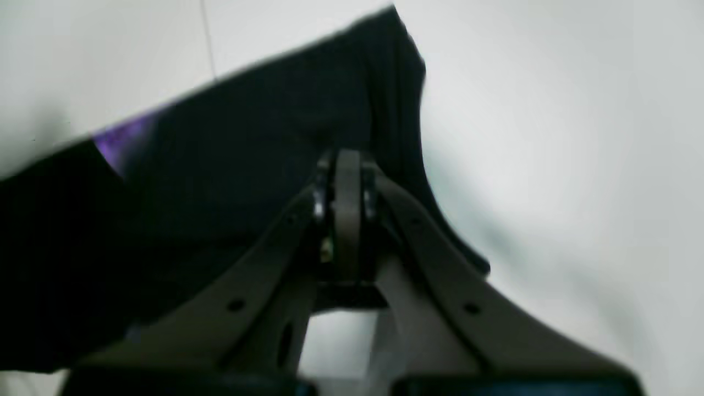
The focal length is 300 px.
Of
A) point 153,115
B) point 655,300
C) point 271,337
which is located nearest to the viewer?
point 271,337

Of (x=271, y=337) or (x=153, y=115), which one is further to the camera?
(x=153, y=115)

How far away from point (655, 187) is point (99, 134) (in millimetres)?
409

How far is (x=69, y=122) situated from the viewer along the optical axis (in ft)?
0.864

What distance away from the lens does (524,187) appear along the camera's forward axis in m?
0.193

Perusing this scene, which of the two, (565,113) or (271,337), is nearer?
(271,337)

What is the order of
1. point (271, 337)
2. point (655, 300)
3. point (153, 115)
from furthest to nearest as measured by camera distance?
1. point (153, 115)
2. point (655, 300)
3. point (271, 337)

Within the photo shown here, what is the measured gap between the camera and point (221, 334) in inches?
1.99

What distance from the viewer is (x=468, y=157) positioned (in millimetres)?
201

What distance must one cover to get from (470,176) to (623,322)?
123 mm

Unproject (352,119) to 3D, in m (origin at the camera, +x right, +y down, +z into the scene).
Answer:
(0.000, -0.051, 0.193)

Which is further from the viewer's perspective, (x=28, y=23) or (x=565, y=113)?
(x=28, y=23)

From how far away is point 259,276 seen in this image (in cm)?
6.7

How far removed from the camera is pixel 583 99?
0.192 m

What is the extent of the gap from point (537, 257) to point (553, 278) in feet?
0.050

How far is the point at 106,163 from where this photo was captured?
0.808 feet

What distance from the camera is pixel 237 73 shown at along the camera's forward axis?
235 mm

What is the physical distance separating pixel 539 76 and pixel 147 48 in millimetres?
310

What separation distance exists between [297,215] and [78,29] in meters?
0.342

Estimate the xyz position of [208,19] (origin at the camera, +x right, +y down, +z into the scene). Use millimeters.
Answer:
(-120, -149, 250)

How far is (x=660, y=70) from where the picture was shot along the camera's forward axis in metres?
0.186

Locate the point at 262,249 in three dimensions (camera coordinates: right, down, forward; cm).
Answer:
(-2.2, 1.3, 7.5)

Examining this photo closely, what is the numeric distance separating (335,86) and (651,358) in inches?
9.85
